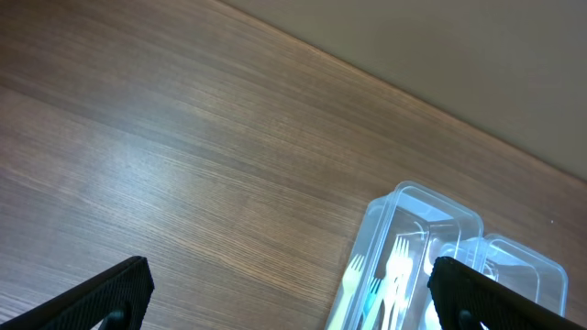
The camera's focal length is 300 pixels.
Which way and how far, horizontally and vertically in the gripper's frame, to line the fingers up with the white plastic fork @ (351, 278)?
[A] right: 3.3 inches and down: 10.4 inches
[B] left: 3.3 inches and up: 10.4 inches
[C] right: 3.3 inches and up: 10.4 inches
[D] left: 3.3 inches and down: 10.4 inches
[A]
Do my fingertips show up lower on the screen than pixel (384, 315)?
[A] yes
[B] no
[B]
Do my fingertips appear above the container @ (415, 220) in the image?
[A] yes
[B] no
[B]
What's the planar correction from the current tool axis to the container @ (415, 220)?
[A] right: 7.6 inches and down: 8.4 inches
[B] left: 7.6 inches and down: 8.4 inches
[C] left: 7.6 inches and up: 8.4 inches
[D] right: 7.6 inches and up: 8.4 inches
[A]
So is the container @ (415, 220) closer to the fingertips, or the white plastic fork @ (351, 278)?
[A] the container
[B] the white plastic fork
[B]
